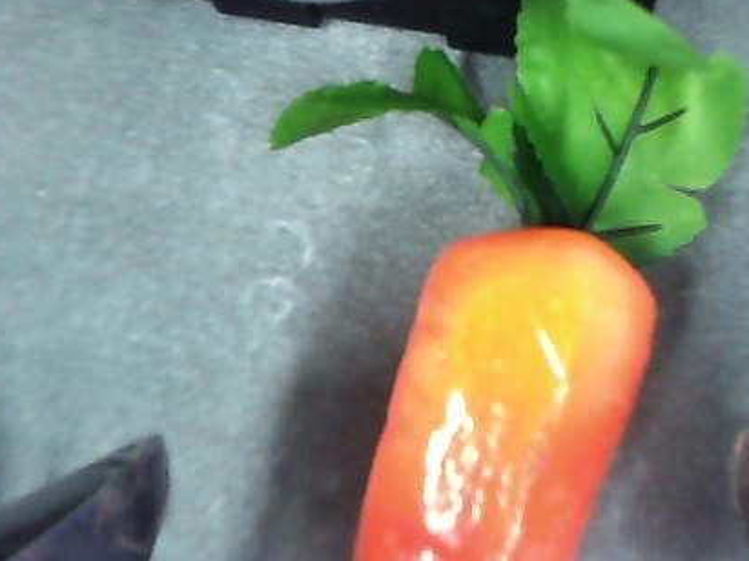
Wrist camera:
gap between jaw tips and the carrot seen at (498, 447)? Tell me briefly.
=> Around 1.4 cm, I'd say.
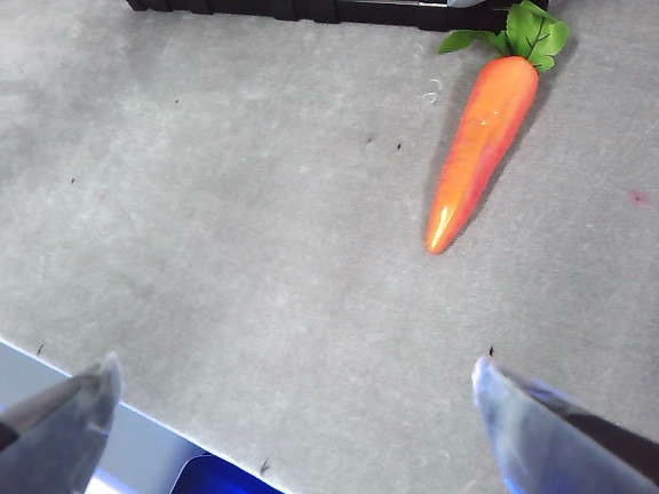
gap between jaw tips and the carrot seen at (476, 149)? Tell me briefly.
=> Around 25.5 cm, I'd say.
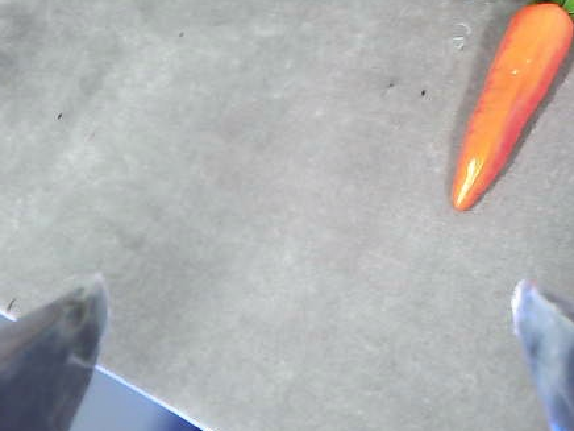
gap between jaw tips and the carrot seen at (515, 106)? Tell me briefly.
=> Around 26.3 cm, I'd say.
